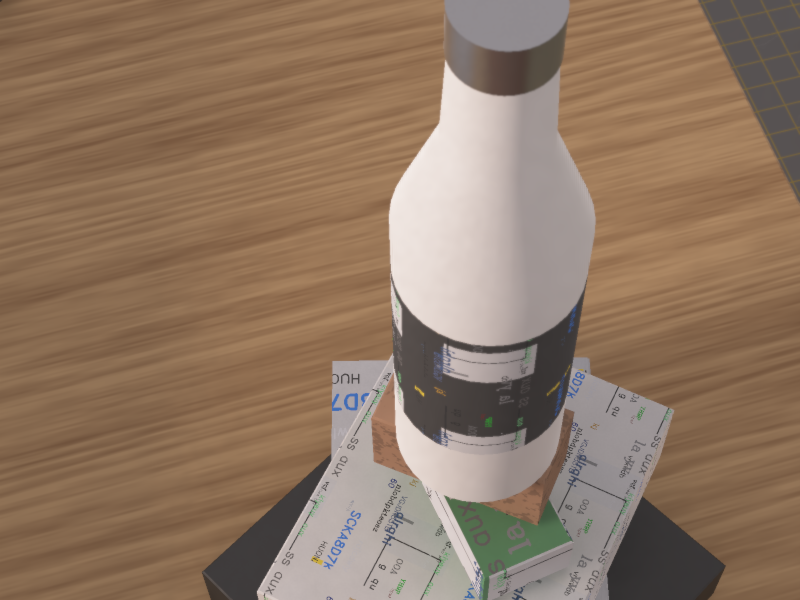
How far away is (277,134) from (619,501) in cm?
32.9

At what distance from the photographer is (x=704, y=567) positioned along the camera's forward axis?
2.292 feet

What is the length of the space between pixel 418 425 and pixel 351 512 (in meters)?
0.114

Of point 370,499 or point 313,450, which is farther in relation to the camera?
point 313,450

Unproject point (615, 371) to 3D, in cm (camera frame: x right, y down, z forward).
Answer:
(10.8, 3.6, 79.0)

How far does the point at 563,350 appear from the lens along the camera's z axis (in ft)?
1.604

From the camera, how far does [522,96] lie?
1.274ft

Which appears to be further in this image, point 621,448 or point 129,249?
point 129,249

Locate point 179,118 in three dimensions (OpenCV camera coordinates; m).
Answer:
(-0.122, -0.100, 0.874)

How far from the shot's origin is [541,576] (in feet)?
2.018

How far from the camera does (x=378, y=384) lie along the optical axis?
66.2 cm

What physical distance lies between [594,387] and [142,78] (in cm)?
36.0

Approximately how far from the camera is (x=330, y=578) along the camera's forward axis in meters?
0.619

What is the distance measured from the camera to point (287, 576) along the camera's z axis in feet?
2.032

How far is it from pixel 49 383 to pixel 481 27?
471mm

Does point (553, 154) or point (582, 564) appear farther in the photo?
point (582, 564)

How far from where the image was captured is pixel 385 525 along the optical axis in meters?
0.630
